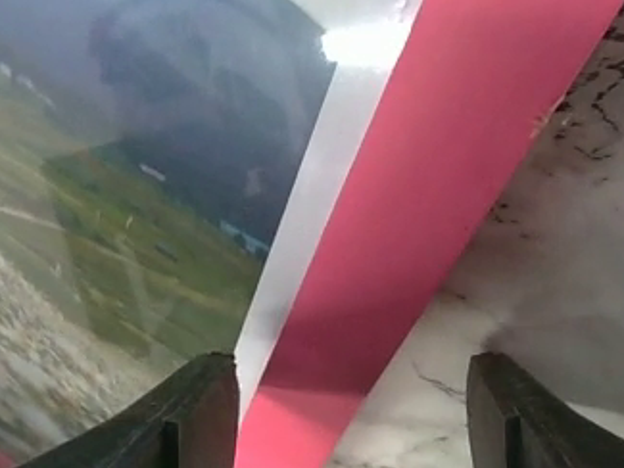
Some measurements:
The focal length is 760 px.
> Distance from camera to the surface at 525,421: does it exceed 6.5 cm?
Yes
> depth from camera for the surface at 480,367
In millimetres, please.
131 mm from the camera.
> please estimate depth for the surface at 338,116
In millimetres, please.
The depth is 122 mm.
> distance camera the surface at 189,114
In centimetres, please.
14.1 cm.
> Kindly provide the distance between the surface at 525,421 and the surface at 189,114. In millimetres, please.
The distance is about 81 mm.
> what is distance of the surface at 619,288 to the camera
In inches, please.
The depth is 4.8 in.
